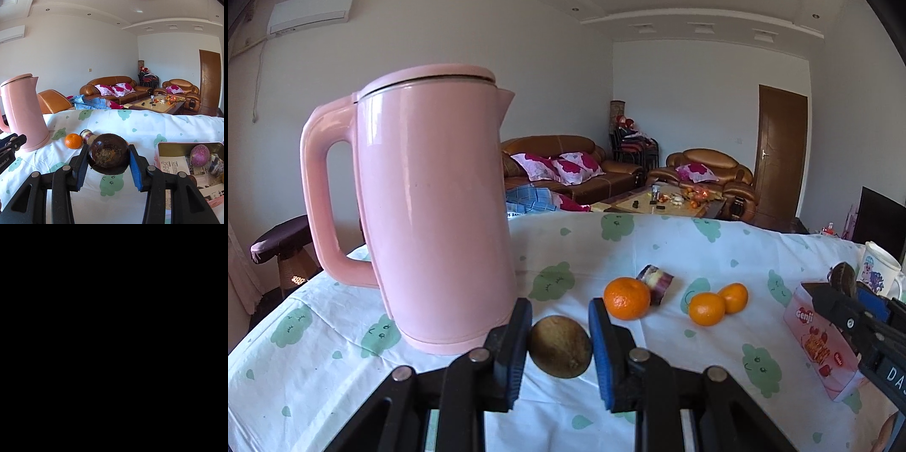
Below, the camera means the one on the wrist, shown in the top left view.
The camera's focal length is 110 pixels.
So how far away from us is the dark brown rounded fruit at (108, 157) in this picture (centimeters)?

9.1 centimeters

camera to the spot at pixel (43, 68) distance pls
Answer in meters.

1.866 meters

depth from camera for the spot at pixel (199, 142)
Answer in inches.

7.1 inches

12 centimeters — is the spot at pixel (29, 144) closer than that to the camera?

No

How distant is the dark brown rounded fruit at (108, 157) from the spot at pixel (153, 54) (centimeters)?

470.5 centimeters

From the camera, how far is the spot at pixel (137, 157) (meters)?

0.085 meters

